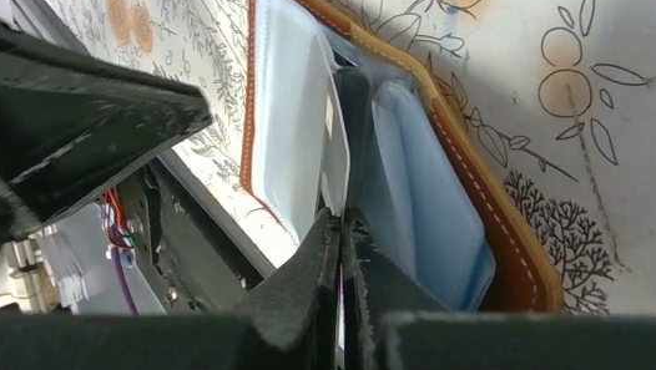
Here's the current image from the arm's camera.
i need the depth for point (472, 113)
Round it. Reply in plain English. -> It's roughly 0.14 metres from the lens.
Find the depth of point (245, 152). Round it. Reply in plain English. -> Point (245, 152) sits about 0.24 metres away.
So how far away from us is point (159, 278) in this picture? Round it. Reply in plain English. -> Point (159, 278) sits about 0.41 metres away.
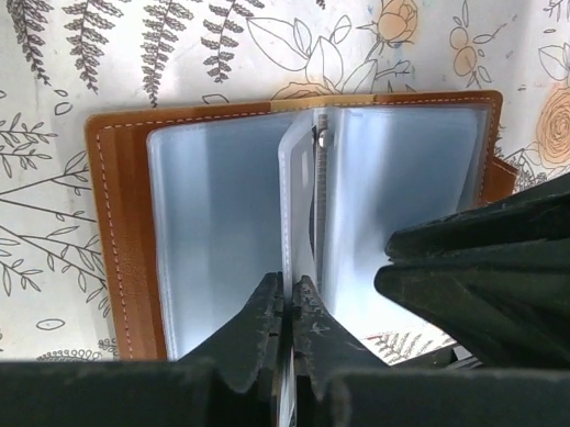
i need the depth for point (166, 127)
Round it. Reply in plain English. -> It's roughly 0.15 metres from the lens.
Find the depth of point (45, 355). Round it. Reply in plain English. -> Point (45, 355) sits about 0.15 metres away.
So how far away from us is point (77, 55) in this picture? Round it. Reply in plain English. -> Point (77, 55) sits about 0.14 metres away.
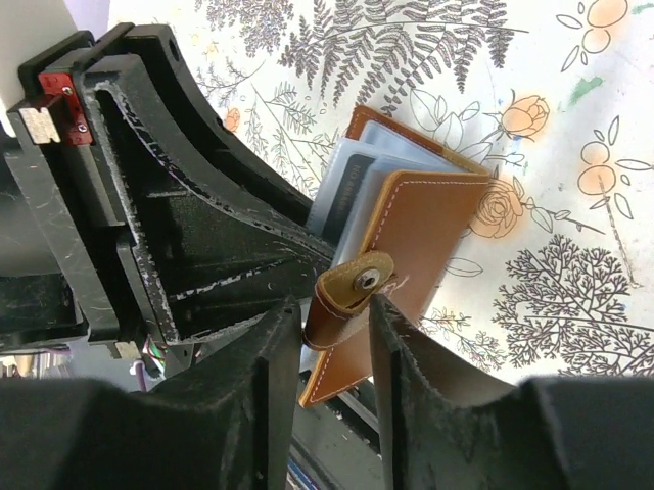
i need the depth for point (466, 357)
Round it. Reply in plain English. -> It's roughly 0.20 metres from the lens.
Find the depth of point (343, 444). Round it. Reply in plain English. -> Point (343, 444) sits about 0.26 metres away.
So how far away from us is point (36, 364) in this picture? Round it. Reply in plain English. -> Point (36, 364) sits about 0.82 metres away.
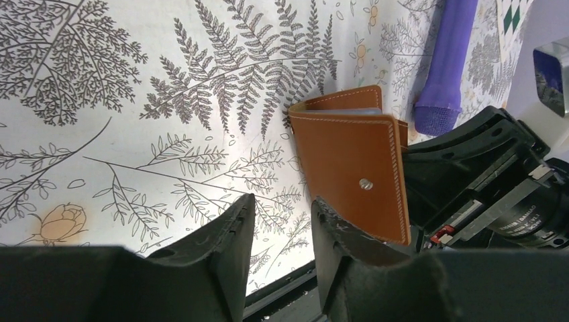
i need the depth for point (304, 27)
Round it. Reply in plain English. -> It's roughly 0.21 metres from the lens.
Find the depth of point (128, 110). Round it. Reply in plain English. -> Point (128, 110) sits about 0.14 metres away.
So how far away from us is point (243, 227) in this picture? Round it. Reply in plain English. -> Point (243, 227) sits about 0.10 metres away.
